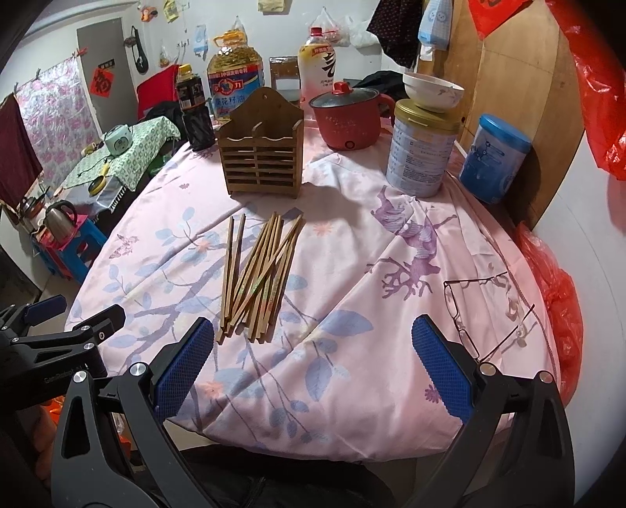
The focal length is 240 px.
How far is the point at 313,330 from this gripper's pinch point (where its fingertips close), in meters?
0.17

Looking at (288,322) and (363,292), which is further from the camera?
(363,292)

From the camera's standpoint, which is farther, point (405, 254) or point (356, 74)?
point (356, 74)

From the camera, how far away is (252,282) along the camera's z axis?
0.33 meters

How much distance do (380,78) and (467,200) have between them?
0.81 m

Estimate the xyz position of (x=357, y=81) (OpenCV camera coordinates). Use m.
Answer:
(0.464, -1.791, 2.075)

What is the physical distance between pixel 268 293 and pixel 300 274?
53mm

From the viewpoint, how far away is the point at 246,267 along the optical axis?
341mm

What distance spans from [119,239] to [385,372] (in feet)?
1.74

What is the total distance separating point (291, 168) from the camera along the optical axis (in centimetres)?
40.2

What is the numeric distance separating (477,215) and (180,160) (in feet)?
2.43

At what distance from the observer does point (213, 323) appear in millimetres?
286

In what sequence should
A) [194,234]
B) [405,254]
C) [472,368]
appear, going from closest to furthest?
1. [472,368]
2. [405,254]
3. [194,234]

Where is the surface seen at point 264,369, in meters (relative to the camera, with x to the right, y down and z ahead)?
(-0.055, 0.136, 0.247)

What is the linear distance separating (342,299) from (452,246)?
0.21 metres

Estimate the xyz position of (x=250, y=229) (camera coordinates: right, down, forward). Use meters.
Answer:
(-0.106, -0.034, 0.395)

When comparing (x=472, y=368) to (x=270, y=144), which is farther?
(x=270, y=144)

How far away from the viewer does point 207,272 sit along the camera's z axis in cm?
33.9

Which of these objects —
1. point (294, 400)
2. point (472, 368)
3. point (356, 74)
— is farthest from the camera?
point (356, 74)

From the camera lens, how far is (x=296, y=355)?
0.26m

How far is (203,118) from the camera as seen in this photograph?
55.4cm

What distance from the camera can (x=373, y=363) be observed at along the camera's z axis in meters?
0.25

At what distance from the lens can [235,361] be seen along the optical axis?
0.831ft

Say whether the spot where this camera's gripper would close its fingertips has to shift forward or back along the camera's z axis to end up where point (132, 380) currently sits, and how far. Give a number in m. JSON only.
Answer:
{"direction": "back", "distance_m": 0.071}

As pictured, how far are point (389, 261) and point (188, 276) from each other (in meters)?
0.31

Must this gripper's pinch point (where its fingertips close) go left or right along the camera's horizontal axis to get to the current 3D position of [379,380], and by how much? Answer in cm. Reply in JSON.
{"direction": "right", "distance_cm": 7.4}

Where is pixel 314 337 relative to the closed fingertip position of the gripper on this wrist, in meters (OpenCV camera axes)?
(0.000, 0.068, 0.146)
